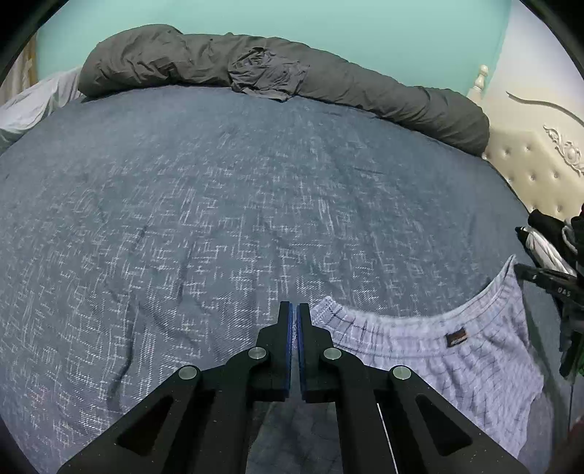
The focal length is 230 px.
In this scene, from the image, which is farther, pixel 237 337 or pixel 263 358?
pixel 237 337

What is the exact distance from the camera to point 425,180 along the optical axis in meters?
0.39

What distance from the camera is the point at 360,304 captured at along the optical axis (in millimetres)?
174

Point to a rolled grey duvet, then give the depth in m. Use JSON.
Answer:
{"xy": [329, 84], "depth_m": 0.539}

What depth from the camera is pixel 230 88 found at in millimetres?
479

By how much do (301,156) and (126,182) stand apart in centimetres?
23.1

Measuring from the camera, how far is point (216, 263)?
16.6 cm

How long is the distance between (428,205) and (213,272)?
0.33 metres

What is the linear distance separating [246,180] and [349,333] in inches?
7.24

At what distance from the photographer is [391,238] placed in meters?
0.24

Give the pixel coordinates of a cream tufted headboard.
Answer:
(537, 171)

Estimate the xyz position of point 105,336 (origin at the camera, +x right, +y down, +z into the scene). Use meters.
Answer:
(-0.126, 0.056, 0.107)

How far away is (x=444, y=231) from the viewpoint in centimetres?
28.2

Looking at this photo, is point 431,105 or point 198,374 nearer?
point 198,374

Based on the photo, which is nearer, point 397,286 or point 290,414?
point 290,414

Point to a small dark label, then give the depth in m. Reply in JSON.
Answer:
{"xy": [456, 339], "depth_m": 0.156}

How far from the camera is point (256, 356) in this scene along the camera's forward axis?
73 mm

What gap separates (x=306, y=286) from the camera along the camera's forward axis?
0.567 feet

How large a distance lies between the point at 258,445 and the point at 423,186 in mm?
439

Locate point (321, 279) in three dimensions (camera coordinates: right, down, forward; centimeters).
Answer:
(2.2, 2.0, 18.0)
